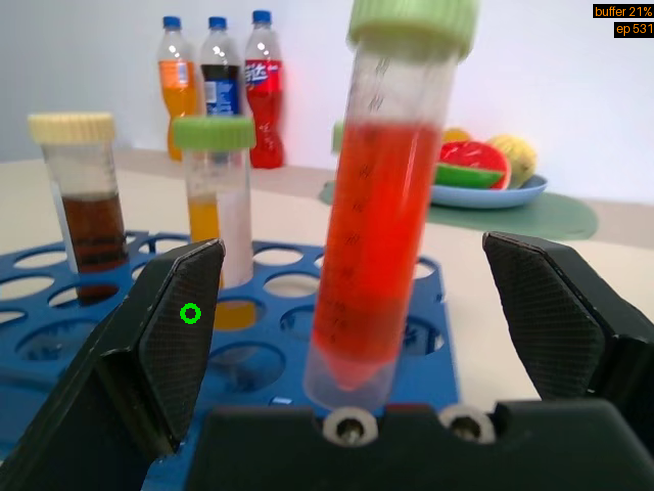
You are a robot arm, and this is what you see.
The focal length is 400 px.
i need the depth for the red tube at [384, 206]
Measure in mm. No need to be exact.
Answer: 110 millimetres
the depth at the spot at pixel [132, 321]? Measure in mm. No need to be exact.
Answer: 65 millimetres
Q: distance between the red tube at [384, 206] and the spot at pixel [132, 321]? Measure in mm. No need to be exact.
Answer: 69 millimetres
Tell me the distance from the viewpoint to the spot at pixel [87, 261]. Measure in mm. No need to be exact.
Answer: 192 millimetres
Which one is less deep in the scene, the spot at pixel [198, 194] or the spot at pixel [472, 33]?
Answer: the spot at pixel [472, 33]
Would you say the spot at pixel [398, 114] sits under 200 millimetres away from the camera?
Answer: yes
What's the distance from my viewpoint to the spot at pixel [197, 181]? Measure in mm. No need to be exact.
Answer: 169 millimetres
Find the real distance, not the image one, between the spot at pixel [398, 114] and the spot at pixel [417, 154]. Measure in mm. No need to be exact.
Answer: 12 millimetres
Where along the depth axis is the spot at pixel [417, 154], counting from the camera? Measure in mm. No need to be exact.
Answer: 107 millimetres
